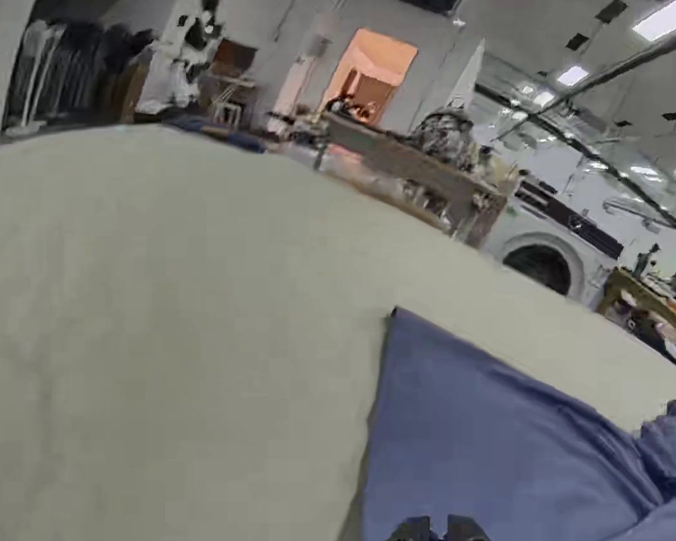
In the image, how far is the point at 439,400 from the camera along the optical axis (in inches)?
11.35

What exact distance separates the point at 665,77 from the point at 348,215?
896.7cm

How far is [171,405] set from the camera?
0.204 metres

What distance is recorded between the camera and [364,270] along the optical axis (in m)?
0.497

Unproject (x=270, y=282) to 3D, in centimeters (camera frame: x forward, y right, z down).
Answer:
(37.4, -6.9, 1.0)

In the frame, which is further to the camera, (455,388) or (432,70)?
(432,70)

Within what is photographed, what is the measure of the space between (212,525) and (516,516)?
177mm

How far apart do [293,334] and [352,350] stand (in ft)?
0.178

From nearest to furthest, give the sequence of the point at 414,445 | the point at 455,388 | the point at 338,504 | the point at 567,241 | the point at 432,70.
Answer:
1. the point at 338,504
2. the point at 414,445
3. the point at 455,388
4. the point at 567,241
5. the point at 432,70

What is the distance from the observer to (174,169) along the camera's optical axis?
595mm

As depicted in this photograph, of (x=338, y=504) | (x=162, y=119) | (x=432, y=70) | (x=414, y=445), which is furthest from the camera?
(x=432, y=70)

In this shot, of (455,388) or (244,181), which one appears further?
(244,181)

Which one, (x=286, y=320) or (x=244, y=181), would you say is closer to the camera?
(x=286, y=320)

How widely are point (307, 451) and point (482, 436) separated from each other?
150mm

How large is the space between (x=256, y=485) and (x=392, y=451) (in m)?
0.098

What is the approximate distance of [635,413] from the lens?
42.3cm

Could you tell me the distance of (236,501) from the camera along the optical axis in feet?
0.533

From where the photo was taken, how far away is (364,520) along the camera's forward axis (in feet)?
0.560

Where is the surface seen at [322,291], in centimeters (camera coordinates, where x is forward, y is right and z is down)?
(39.7, -1.7, 2.2)

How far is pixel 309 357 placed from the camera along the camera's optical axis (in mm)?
289

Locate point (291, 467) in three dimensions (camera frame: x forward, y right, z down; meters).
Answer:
(0.192, -0.032, 0.112)

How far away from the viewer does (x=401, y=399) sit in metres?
0.274

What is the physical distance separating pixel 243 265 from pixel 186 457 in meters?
0.234
